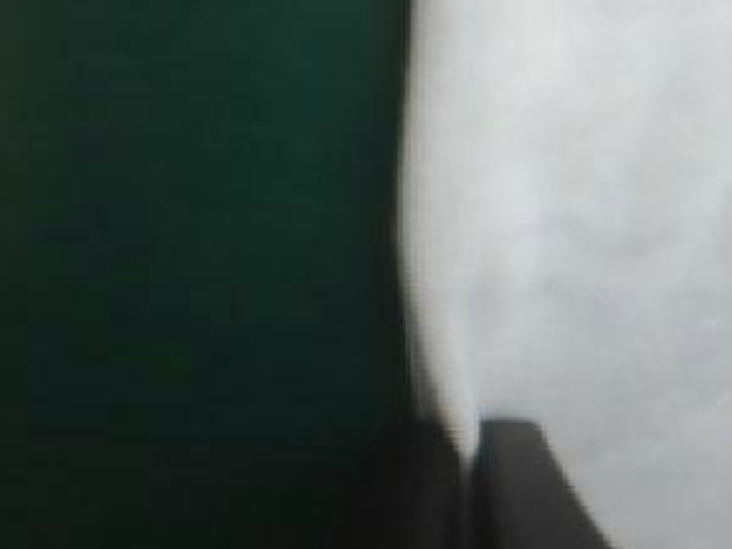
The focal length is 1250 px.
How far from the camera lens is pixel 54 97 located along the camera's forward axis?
9.8cm

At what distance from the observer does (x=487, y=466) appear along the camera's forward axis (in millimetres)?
106

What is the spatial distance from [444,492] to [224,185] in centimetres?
3.0

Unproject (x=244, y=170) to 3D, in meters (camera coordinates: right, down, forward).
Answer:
(-0.010, -0.008, 0.101)

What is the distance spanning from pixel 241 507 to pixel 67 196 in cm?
3.3

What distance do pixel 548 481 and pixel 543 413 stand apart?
0.053 feet

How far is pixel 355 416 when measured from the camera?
113mm

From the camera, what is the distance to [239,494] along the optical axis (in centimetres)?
11.5

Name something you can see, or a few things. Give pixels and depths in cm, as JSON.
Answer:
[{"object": "teal-green table cover", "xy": [46, 142], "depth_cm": 9.9}]

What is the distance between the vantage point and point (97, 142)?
100 mm

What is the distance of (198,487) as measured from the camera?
0.374ft

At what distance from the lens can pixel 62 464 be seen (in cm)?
11.2

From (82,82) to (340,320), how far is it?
0.097 ft

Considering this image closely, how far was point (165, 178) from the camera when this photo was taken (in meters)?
0.10

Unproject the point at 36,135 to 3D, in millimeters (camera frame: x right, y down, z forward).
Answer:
(-25, -11, 99)
